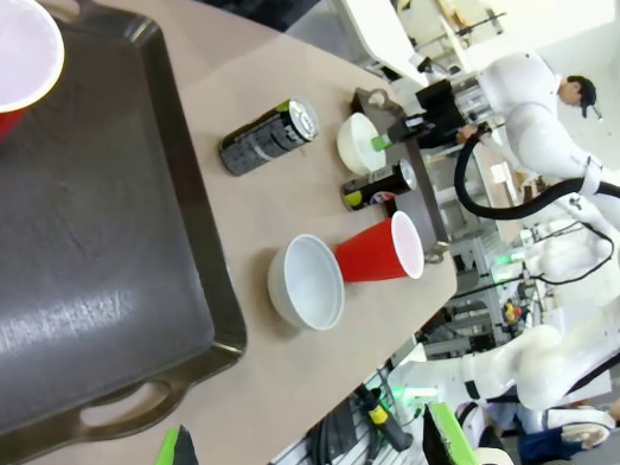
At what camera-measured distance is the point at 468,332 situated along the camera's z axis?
289.2 centimetres

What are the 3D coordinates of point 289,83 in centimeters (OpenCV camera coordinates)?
(-3.1, -24.5, 68.0)

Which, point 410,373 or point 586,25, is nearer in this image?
point 410,373

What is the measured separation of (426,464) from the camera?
1044 millimetres

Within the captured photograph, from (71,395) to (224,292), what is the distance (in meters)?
0.180

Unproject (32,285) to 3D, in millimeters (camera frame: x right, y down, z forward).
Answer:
(-208, 37, 275)

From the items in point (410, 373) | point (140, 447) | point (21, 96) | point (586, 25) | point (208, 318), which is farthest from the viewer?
point (586, 25)

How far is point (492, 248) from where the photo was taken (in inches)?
113.49

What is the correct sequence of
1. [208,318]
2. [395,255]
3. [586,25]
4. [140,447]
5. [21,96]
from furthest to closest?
[586,25]
[395,255]
[208,318]
[140,447]
[21,96]

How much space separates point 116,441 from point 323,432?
499mm

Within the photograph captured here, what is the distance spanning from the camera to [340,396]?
55.4cm

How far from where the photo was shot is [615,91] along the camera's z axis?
3.888m

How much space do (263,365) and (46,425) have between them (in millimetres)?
253

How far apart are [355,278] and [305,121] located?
264 millimetres

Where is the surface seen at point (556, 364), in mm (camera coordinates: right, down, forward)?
(508, 259, 751)

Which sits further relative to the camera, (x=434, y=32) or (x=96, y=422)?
(x=434, y=32)

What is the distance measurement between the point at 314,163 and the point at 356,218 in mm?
122

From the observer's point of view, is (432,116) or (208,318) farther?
(432,116)

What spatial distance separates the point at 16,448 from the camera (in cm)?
21.4

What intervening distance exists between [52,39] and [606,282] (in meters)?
4.347

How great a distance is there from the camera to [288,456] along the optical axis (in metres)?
0.657

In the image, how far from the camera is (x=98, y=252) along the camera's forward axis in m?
0.333

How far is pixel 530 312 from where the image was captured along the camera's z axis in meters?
2.960
